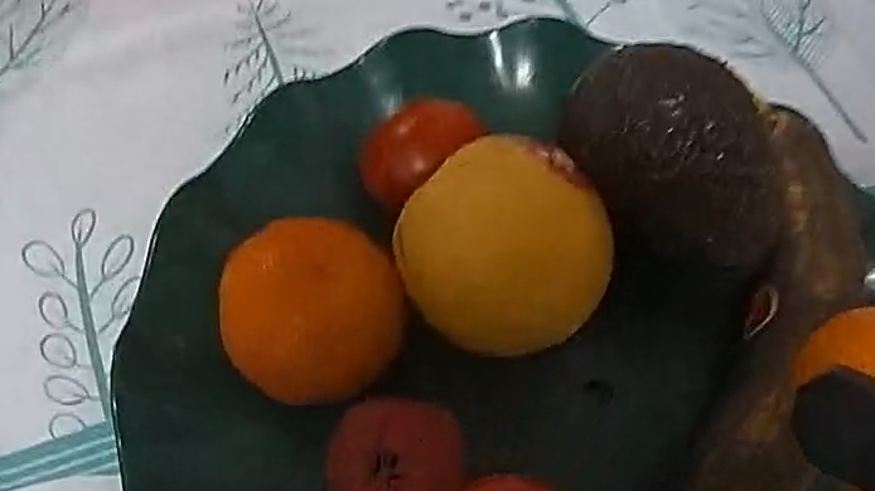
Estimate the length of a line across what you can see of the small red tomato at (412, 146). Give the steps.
Physical size: about 3.6 cm
Opposite edges: (366, 187), (460, 104)
Size in pixels = sqrt((460 - 366)^2 + (187 - 104)^2) = 125 px
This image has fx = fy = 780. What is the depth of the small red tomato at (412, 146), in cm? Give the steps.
Depth = focal length * physical size / size in pixels = 780 * 3.6 / 125 = 22.5 cm
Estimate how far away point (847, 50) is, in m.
0.309
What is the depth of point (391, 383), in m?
0.201
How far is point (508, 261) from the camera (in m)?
0.175
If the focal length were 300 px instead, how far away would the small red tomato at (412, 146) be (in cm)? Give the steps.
Depth = focal length * physical size / size in pixels = 300 * 3.6 / 125 = 8.6 cm
